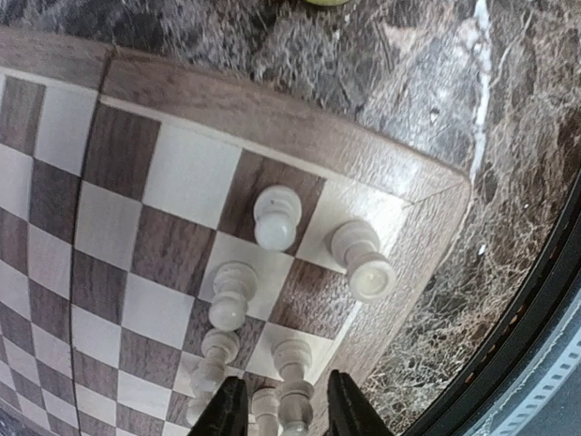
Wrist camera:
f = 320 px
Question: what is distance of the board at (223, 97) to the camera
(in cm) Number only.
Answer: 9.9

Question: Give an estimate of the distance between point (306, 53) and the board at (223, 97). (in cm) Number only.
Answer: 4.3

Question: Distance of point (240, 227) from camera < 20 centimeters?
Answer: yep

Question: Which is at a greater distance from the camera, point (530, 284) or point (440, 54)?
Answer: point (530, 284)

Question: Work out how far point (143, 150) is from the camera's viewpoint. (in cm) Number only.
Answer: 10.4

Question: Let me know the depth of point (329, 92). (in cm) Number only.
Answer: 12.2

